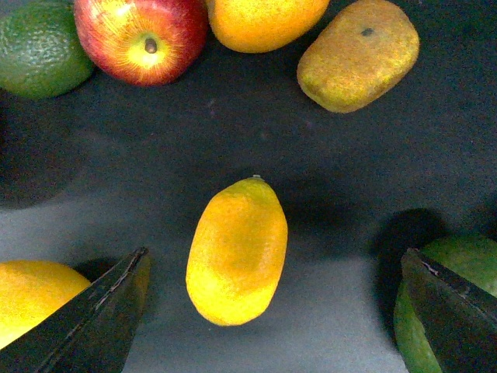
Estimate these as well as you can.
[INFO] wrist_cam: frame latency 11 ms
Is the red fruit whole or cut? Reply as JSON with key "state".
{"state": "whole"}
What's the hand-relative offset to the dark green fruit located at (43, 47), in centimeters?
left by 14.2 cm, up by 5.1 cm, forward by 14.3 cm
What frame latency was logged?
11 ms
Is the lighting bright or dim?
Fairly dim
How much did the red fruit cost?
Can't tell from the photo.
